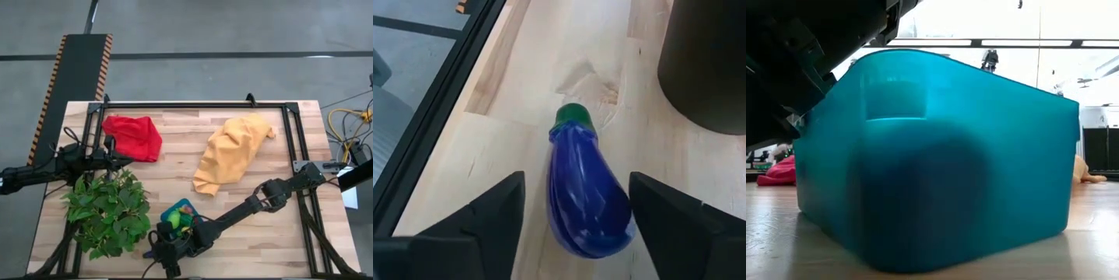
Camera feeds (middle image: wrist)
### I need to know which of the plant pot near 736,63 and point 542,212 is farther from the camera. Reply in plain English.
Ranking the plant pot near 736,63 and point 542,212 by depth, the farther comes out as point 542,212.

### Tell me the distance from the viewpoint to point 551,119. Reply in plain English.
Along the camera's viewing axis, point 551,119 is 15.1cm out.

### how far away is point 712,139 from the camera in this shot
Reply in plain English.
In camera coordinates, point 712,139 has a depth of 14.8cm.

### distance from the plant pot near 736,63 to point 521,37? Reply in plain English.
In the real scene, the plant pot near 736,63 and point 521,37 are separated by 13.3cm, point to point.

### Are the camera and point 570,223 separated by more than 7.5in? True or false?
False.

